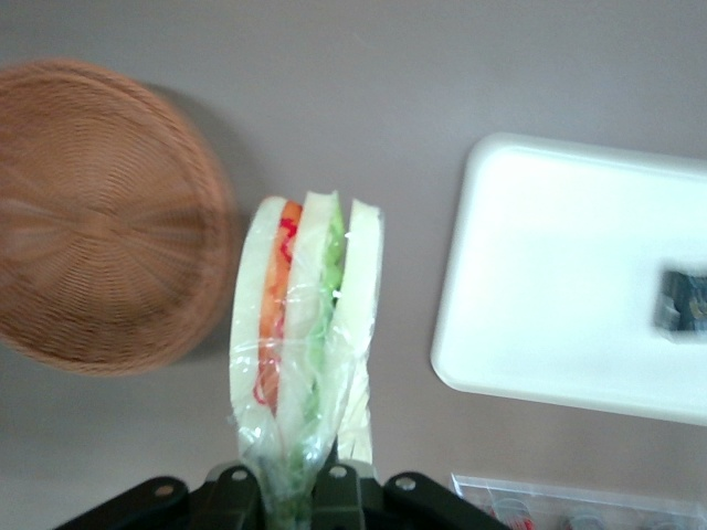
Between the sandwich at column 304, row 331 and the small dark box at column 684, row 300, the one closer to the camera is the sandwich.
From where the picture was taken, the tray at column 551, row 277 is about forty-five centimetres away.
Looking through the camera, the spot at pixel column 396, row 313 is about forty-seven centimetres away.
